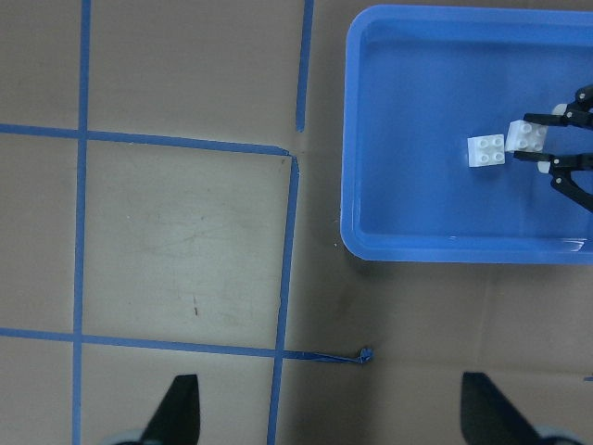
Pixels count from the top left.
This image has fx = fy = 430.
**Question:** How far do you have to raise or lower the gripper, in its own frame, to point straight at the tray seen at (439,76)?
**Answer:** Up by 18.3 centimeters.

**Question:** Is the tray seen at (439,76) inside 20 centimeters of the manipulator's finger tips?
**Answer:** No.

